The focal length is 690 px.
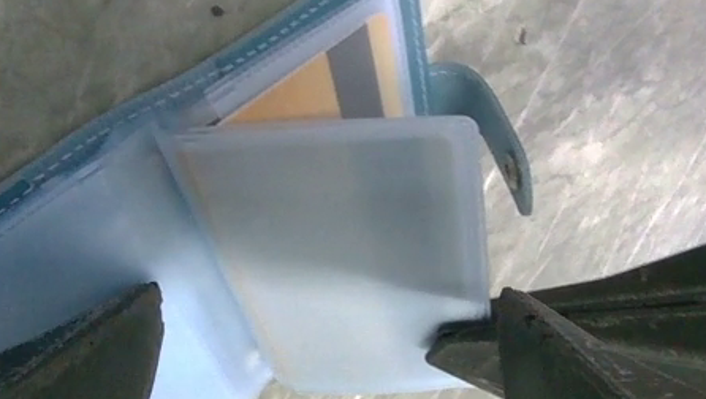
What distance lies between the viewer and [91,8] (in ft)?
0.400

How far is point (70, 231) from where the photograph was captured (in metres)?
0.135

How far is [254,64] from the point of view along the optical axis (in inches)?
5.82

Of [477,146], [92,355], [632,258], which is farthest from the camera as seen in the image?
[632,258]

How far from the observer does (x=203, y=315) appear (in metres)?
0.170

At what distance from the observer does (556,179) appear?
294 millimetres

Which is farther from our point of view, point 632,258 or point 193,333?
point 632,258

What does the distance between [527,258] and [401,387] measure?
0.146m

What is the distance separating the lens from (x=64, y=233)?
0.440 feet

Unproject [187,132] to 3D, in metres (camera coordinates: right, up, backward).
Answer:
(-0.034, 0.014, -0.140)

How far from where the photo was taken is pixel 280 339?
177 millimetres

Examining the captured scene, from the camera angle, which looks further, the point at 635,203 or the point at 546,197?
the point at 635,203

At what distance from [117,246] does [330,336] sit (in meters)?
0.058

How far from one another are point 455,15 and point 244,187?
0.088m

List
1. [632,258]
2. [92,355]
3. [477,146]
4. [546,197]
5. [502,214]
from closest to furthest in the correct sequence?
[92,355] < [477,146] < [502,214] < [546,197] < [632,258]

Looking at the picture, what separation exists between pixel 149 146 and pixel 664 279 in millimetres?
117

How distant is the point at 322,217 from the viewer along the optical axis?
0.145m

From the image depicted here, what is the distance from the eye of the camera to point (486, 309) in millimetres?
158

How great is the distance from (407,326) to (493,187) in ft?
0.348

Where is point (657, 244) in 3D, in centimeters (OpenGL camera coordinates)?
(20.5, -3.0, -45.6)

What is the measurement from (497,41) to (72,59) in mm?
136

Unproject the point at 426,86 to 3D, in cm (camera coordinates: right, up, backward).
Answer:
(2.1, 3.2, -19.5)

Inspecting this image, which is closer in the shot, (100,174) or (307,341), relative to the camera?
(100,174)
